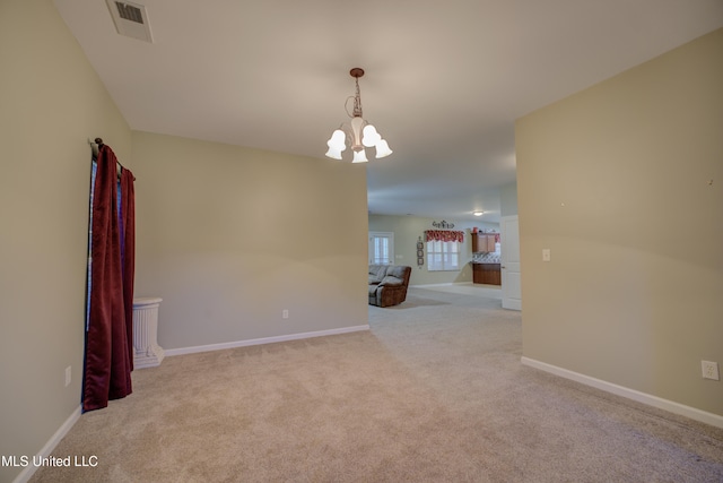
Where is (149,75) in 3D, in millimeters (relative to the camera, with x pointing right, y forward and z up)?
(-1714, 2510, 1344)

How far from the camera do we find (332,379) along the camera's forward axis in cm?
287

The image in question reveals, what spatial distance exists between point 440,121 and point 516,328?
129 inches

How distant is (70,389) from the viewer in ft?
6.87

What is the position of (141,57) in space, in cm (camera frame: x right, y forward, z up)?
(-162, 229, 136)

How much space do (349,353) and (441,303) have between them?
4.01 metres

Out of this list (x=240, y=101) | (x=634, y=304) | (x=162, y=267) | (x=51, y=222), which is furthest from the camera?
(x=162, y=267)

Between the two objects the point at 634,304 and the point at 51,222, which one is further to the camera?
the point at 634,304

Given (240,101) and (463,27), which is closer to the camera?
(463,27)

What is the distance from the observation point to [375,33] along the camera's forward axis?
2.05 meters

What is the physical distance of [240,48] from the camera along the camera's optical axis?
2.19 meters

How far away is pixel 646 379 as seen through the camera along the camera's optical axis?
233 centimetres

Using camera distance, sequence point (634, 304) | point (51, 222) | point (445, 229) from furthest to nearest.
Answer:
1. point (445, 229)
2. point (634, 304)
3. point (51, 222)

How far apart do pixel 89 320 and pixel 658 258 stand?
4.22 m

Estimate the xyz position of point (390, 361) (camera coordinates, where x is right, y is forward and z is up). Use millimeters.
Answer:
(310, 3332, -1287)

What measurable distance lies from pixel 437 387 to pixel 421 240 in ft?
29.8

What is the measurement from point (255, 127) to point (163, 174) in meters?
1.27

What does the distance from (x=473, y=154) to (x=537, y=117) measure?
1396 millimetres

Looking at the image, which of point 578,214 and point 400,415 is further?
point 578,214

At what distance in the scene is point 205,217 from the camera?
3859 millimetres

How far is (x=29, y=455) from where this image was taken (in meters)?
1.60

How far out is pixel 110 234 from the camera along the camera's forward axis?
8.14 feet

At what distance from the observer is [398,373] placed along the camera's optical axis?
2971 millimetres
